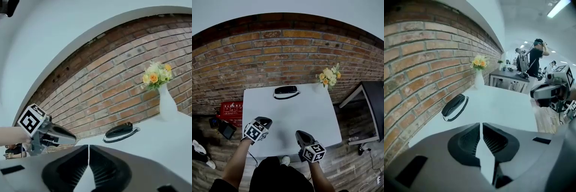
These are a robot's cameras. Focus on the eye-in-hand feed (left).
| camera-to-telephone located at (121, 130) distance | 39.0 cm |
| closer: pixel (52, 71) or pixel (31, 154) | pixel (31, 154) |
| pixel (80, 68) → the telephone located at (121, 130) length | 52.3 cm |
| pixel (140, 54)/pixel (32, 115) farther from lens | pixel (140, 54) |
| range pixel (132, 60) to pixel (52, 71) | 68.4 cm |
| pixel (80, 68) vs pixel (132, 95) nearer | pixel (132, 95) |
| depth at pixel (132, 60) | 44.3 cm |
